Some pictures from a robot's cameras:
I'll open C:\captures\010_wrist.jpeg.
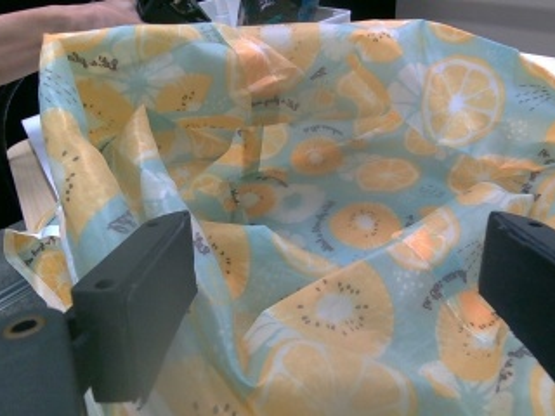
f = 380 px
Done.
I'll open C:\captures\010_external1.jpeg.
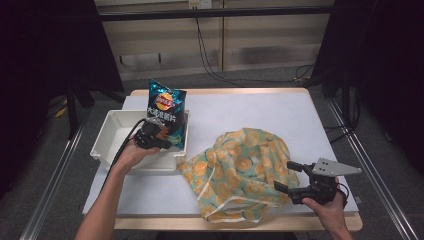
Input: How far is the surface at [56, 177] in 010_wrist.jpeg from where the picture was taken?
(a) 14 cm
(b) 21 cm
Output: a
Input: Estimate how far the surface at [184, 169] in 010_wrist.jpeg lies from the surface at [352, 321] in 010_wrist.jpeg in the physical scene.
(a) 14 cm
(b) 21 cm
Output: a
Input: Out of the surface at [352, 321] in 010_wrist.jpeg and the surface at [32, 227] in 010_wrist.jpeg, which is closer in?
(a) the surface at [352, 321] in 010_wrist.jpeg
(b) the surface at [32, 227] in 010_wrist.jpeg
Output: a
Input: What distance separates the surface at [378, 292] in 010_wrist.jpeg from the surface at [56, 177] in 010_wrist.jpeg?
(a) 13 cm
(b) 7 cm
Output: a
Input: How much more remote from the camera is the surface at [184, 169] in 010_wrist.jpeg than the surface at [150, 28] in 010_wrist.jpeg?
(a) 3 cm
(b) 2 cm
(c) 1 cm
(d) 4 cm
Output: d
